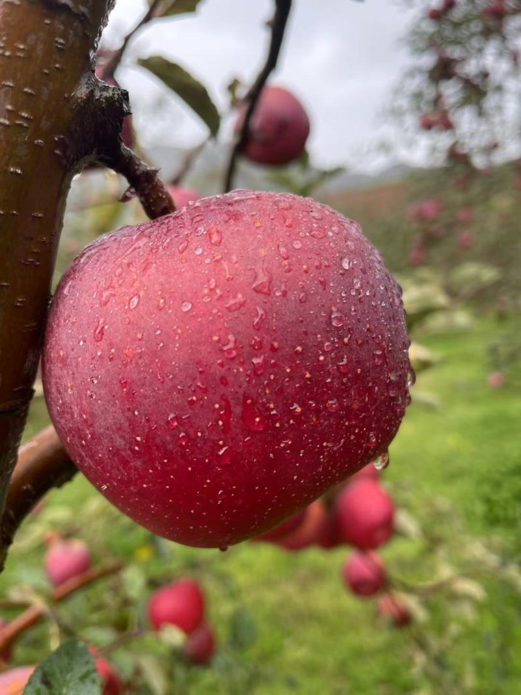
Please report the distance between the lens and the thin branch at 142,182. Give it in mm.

250 millimeters.

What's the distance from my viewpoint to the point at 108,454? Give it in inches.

9.6 inches.

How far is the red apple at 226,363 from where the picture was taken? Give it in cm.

23.5 centimeters.

